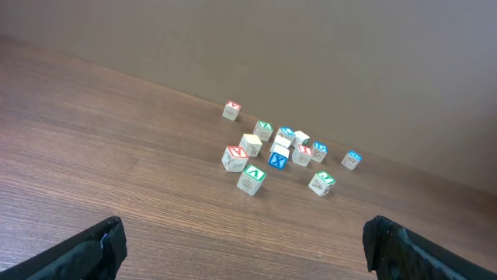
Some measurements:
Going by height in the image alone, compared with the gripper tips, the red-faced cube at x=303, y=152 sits higher.
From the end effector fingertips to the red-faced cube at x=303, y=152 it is 41.9 cm.
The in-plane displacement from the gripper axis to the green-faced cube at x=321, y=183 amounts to 12.7 cm right and 18.9 cm down.
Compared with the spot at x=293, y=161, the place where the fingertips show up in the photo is lower.
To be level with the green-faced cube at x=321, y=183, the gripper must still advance 29.4 cm.
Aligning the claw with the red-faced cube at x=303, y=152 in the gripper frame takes 10.7 cm right and 16.9 cm down.
